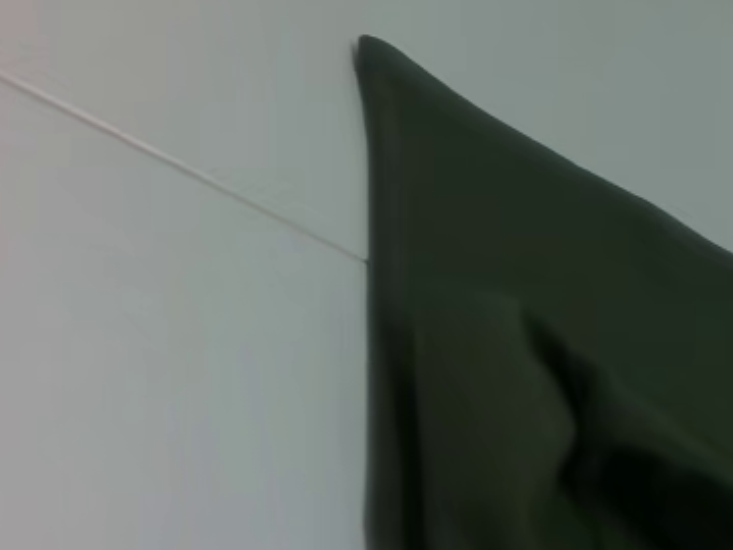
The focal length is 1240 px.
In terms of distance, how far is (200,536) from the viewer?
246mm

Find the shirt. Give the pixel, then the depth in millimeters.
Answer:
(674, 516), 351 millimeters

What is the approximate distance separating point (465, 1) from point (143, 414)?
0.36 metres

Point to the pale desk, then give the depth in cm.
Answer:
(64,455), 24.2 cm

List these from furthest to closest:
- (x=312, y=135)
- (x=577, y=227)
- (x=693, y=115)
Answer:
(x=693, y=115) > (x=577, y=227) > (x=312, y=135)

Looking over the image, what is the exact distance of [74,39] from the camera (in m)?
0.35

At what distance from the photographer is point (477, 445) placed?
0.32 meters

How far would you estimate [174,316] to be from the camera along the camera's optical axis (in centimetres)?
29.0

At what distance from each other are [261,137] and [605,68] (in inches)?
11.57

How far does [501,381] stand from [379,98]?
0.447 feet

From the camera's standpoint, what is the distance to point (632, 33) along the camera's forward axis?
0.69 m

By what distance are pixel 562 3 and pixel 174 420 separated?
45.3cm

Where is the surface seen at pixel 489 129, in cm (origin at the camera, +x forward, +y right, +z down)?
(47.9, 4.7, -5.6)

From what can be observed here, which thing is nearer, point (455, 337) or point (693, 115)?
point (455, 337)

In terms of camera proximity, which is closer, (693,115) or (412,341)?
(412,341)

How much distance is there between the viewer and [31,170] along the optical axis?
0.985ft

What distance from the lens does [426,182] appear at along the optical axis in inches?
16.41

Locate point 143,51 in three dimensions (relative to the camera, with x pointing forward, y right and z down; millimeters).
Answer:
(371, -65, -65)

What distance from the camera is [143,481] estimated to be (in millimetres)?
248
